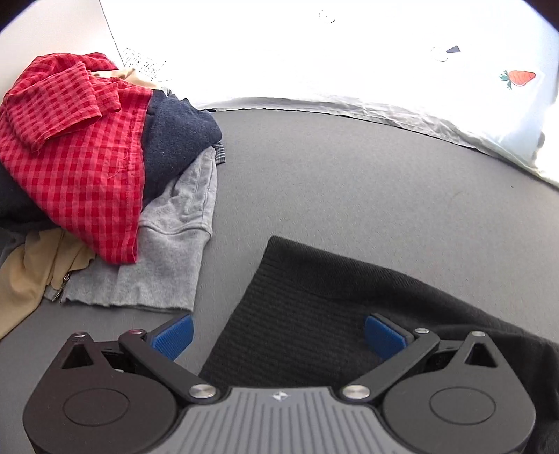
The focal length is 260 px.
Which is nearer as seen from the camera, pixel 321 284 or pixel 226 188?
pixel 321 284

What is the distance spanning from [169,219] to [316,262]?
0.159m

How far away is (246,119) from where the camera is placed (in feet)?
1.419

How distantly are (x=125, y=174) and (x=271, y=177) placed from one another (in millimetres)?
166

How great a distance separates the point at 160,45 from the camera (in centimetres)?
37.9

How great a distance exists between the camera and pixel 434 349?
0.259ft

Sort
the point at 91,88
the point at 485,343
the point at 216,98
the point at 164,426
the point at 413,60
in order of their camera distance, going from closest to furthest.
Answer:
1. the point at 164,426
2. the point at 485,343
3. the point at 91,88
4. the point at 413,60
5. the point at 216,98

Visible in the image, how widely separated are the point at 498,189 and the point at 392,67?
0.250m

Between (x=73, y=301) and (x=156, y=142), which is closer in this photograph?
(x=73, y=301)

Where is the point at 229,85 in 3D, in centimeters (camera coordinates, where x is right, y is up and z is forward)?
(-10.3, 35.4, 45.8)

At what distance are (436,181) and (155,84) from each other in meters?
0.456

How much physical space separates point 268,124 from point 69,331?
416 mm

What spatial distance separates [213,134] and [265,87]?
0.223 meters

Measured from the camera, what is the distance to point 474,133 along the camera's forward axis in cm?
31.0

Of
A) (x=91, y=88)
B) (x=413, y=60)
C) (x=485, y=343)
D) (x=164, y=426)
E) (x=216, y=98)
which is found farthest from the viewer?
(x=216, y=98)

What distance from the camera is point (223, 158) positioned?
33.6 cm

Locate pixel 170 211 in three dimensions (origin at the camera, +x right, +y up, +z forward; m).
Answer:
(-0.116, 0.046, 0.261)

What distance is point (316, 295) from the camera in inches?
7.30

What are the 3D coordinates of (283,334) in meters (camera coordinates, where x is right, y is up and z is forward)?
(0.004, -0.054, 0.172)

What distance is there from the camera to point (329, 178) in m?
0.288

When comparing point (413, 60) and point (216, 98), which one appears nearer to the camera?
point (413, 60)

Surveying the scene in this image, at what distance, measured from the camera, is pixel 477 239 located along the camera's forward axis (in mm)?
211

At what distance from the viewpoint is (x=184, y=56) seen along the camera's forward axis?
0.406m
